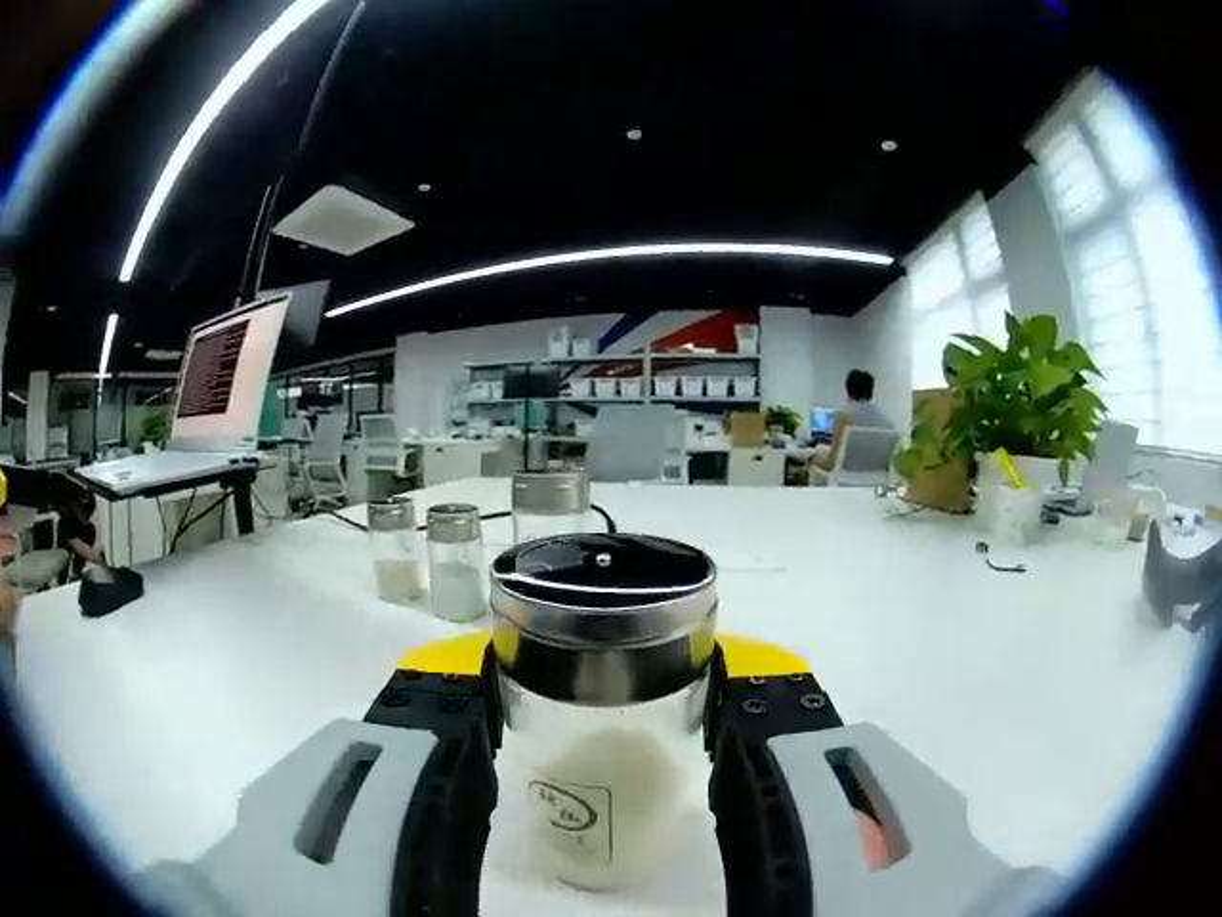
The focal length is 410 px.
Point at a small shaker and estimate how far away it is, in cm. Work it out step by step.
Pixel: (548, 497)
Opposite edges: (512, 508), (588, 504)
Size in the image = sqrt((588 - 512)^2 + (508 - 504)^2) = 76 px
True size: about 5.2 cm
Depth = focal length * true size / size in the image = 410 * 5.2 / 76 = 28.1 cm
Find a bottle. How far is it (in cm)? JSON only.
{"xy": [604, 619], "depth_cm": 7.4}
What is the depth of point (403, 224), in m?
2.532
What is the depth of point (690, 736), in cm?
8.2
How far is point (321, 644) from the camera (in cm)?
22.2
